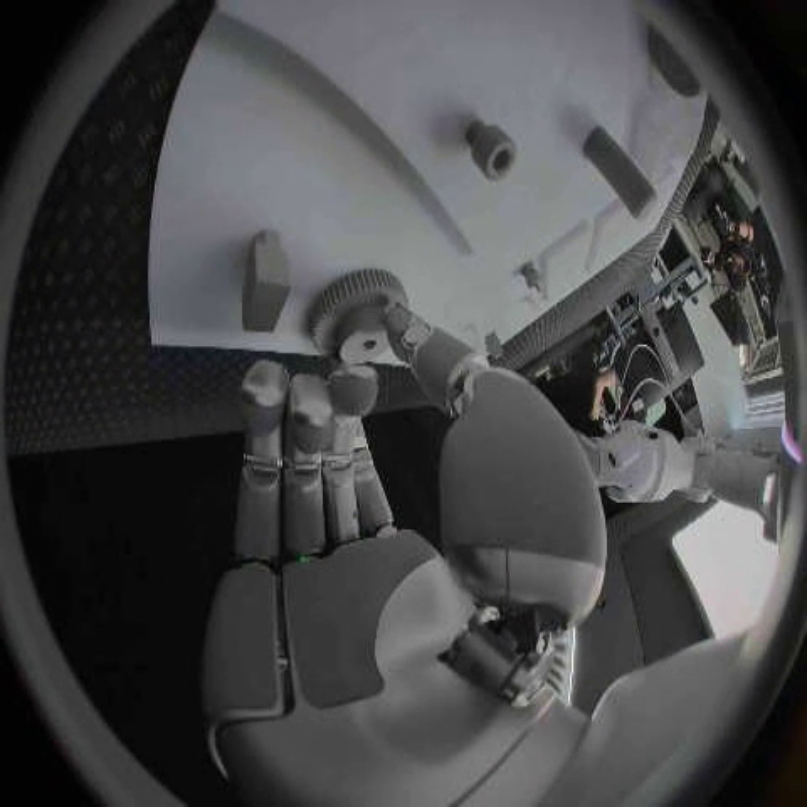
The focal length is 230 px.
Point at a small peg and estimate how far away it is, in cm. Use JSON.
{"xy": [263, 276], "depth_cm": 5.9}
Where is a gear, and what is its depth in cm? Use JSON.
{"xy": [350, 311], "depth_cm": 11.5}
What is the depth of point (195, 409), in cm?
13.9
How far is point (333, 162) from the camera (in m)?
0.061
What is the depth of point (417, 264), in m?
0.123
